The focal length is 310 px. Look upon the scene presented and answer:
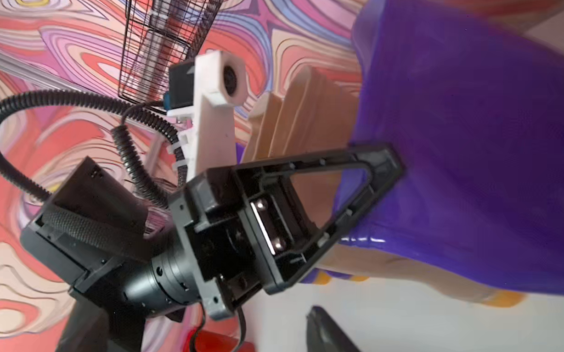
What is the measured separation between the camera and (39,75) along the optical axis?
764 millimetres

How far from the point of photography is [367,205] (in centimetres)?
16.6

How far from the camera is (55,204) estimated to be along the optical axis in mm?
164

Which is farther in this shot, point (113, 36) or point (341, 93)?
point (113, 36)

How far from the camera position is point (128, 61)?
0.677m

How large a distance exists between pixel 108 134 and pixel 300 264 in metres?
0.873

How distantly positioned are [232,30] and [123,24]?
0.241m

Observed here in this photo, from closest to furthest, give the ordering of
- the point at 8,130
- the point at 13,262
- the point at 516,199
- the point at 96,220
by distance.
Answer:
the point at 96,220 → the point at 516,199 → the point at 13,262 → the point at 8,130

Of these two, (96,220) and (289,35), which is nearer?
(96,220)

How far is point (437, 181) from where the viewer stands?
197 millimetres

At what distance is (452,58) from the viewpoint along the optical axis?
213mm

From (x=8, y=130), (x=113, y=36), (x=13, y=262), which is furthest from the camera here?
(x=8, y=130)

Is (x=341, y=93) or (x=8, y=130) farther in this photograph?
(x=8, y=130)

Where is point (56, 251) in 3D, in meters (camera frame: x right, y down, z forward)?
(-0.154, 0.049, 0.186)

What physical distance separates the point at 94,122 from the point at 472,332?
92.5 cm

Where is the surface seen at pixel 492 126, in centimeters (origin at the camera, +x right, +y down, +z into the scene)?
(12.1, -2.9, 21.9)

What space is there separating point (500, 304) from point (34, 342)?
881 mm

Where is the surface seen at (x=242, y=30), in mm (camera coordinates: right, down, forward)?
(-78, -260, 570)

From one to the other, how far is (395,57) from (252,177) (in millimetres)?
108

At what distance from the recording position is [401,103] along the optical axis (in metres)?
0.195

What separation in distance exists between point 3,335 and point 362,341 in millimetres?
774

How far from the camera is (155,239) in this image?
0.208 m

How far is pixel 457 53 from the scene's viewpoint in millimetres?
214
